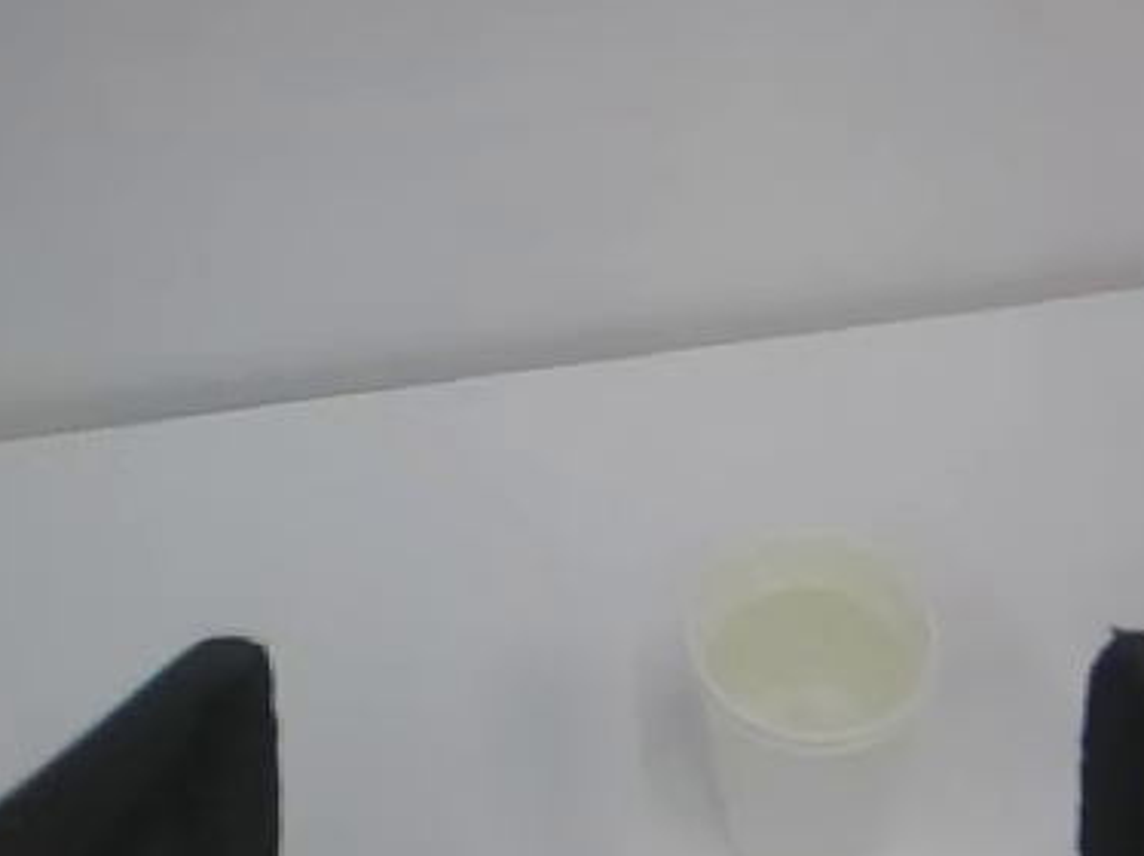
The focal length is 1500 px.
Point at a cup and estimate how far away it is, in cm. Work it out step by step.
Location: (812, 643)
Opposite edges: (710, 728), (932, 683)
Size in pixels = sqrt((932 - 710)^2 + (728 - 683)^2) = 227 px
Physical size ≈ 6.3 cm
Depth = focal length * physical size / size in pixels = 1500 * 6.3 / 227 = 41.6 cm
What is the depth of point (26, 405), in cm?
67.2
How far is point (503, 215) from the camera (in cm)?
63.3
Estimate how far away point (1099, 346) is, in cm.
65.3
